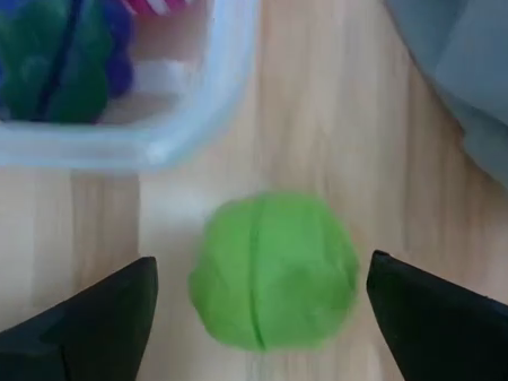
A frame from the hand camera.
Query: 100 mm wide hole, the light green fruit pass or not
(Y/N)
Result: Y.
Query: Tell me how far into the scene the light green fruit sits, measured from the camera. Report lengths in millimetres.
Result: It's about 98 mm away.
